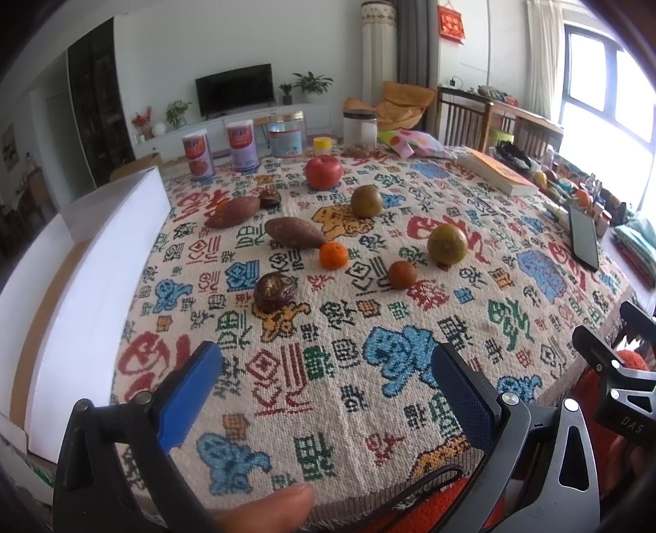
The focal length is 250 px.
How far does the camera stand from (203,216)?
15.90 inches

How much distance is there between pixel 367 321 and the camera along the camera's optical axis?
0.784 ft

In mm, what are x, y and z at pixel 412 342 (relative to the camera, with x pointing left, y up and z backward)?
(-82, -66, -220)

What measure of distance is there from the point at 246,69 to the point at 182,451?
3093mm

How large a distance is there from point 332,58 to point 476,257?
3.02 metres

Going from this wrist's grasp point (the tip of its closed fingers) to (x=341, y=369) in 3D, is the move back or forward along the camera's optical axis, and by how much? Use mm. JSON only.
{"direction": "forward", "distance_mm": 74}

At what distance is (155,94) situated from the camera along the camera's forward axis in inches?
74.24

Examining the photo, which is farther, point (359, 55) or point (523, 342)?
point (359, 55)

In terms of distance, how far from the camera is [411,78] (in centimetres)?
197.3

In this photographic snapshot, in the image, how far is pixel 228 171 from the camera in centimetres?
56.0

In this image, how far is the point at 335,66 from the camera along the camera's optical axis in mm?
2202

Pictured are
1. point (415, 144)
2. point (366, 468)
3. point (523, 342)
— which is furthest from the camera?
point (415, 144)

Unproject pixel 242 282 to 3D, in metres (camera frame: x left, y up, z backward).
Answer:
(0.097, -0.013, -0.285)

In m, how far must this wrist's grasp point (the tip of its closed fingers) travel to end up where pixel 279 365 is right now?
0.10

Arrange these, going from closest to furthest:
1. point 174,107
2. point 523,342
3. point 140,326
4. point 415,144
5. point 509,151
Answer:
point 523,342 < point 140,326 < point 415,144 < point 509,151 < point 174,107

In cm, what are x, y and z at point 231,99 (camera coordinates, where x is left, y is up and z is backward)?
(103.6, 191.3, -220.1)

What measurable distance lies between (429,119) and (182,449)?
9.216 feet

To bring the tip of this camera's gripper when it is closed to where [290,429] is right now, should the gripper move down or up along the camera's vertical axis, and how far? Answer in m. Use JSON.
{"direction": "down", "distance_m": 0.088}

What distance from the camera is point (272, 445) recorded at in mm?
158

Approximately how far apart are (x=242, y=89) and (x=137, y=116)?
1.32 metres

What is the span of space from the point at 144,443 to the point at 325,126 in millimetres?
3063

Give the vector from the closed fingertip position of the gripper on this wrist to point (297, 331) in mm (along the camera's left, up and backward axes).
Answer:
(26, -23, -104)

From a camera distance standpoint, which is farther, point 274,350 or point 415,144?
point 415,144

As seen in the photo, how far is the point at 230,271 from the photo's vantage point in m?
0.30

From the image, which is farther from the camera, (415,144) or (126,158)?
(126,158)

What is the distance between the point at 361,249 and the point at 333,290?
8.0 cm

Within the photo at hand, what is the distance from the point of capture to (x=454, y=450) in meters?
0.14
